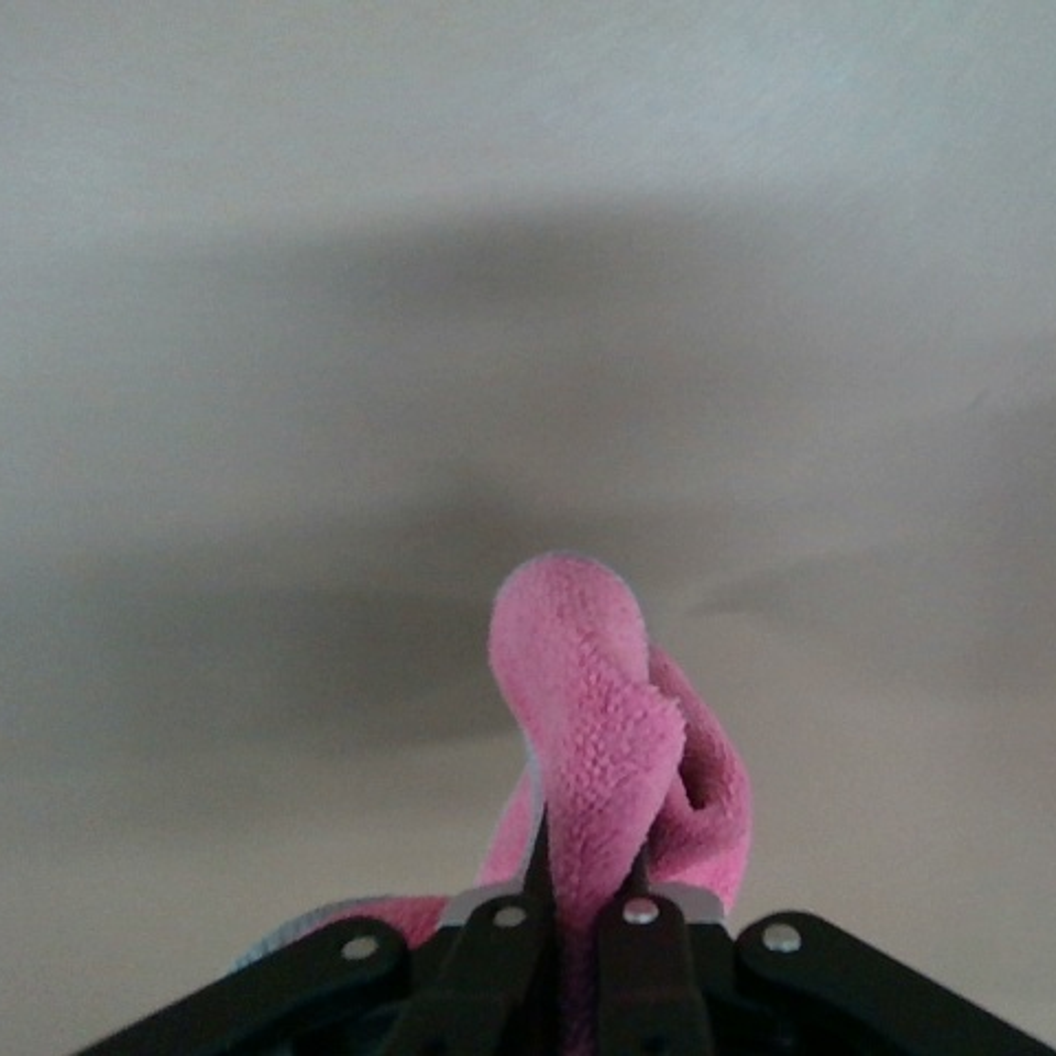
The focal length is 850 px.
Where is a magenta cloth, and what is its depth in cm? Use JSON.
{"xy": [636, 768], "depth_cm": 13.5}
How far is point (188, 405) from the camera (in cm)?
31.4
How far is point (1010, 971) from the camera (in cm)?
41.9
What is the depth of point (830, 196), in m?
0.282
